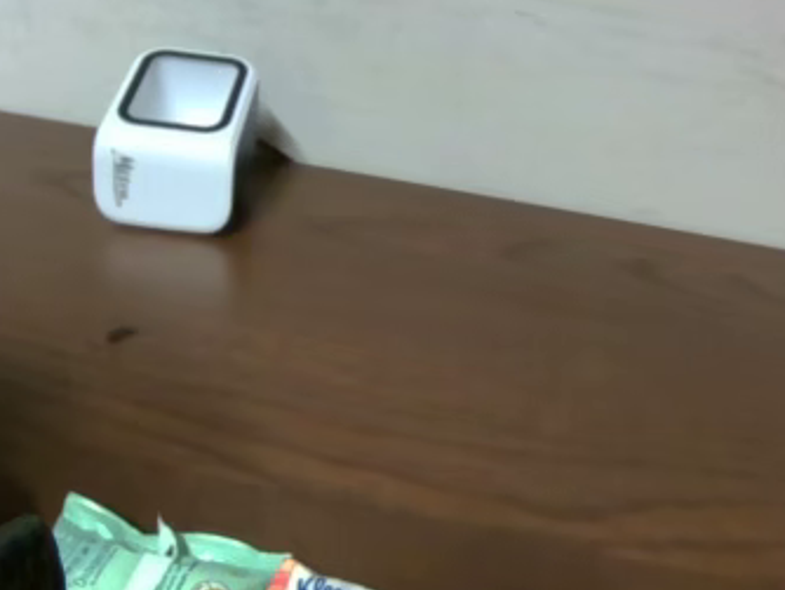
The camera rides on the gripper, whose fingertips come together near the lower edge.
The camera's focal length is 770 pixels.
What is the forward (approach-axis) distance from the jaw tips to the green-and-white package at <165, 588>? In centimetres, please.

10.4 centimetres.

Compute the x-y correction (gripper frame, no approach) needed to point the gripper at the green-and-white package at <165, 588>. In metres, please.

0.083 metres to the left and 0.107 metres down.

